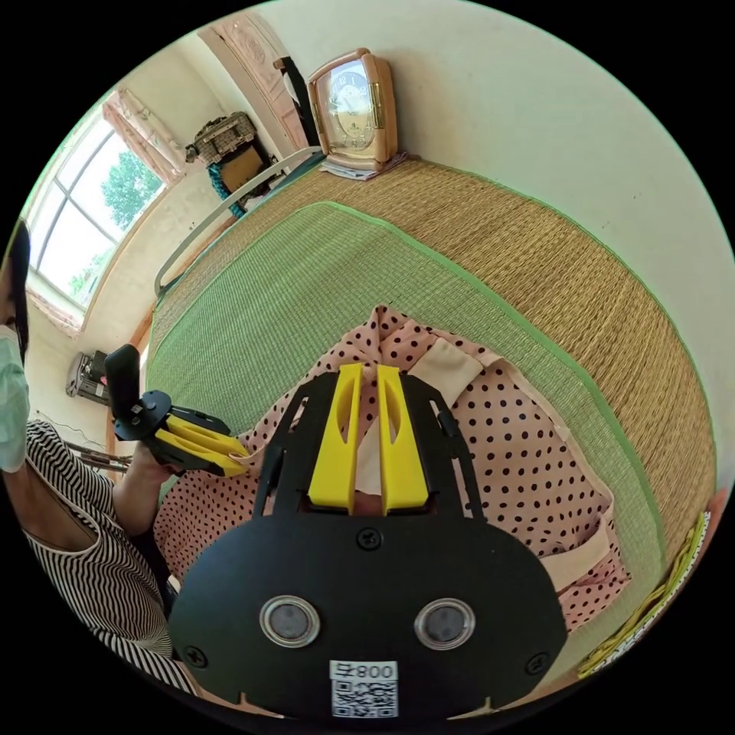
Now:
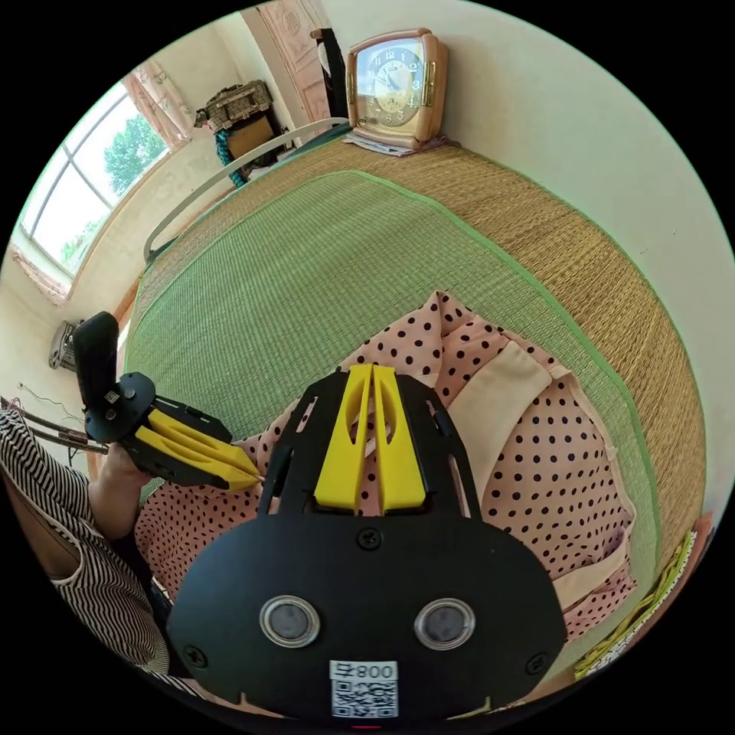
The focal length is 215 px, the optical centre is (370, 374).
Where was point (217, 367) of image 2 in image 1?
[223, 383]
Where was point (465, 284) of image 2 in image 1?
[407, 294]
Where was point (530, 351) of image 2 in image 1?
[459, 344]
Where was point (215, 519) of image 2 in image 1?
[222, 504]
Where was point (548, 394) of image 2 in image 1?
[484, 381]
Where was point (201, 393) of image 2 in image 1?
[211, 404]
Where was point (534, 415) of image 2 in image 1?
[469, 400]
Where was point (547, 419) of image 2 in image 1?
[484, 404]
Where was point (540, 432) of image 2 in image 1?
[476, 416]
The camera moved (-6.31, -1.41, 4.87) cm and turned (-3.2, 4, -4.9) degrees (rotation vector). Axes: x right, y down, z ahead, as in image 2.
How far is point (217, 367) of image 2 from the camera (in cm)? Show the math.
Match in image 1: (223, 383)
Lens distortion: too large to triangulate
Depth: about 24.3 cm
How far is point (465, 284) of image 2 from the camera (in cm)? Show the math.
Match in image 1: (407, 294)
Lens distortion: too large to triangulate
Depth: about 20.3 cm
